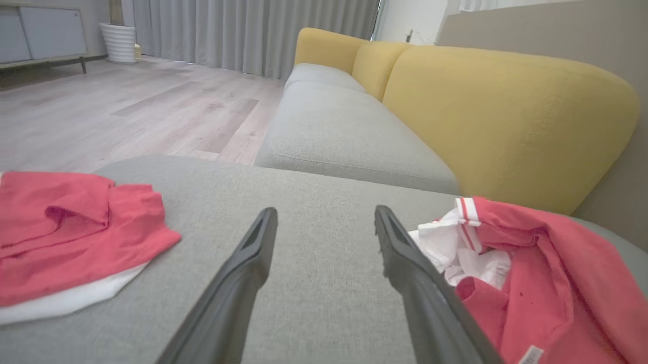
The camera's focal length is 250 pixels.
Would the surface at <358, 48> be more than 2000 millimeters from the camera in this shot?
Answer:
Yes
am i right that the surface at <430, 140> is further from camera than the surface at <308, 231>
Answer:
Yes
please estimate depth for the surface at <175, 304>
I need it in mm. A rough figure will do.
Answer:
204
